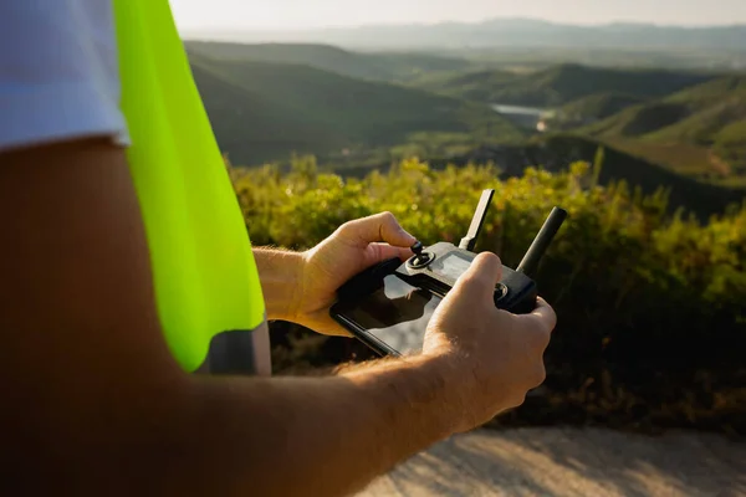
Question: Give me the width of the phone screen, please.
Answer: Roughly 6.8 cm.

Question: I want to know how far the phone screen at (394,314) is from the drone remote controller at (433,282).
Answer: About 3.9 cm apart.

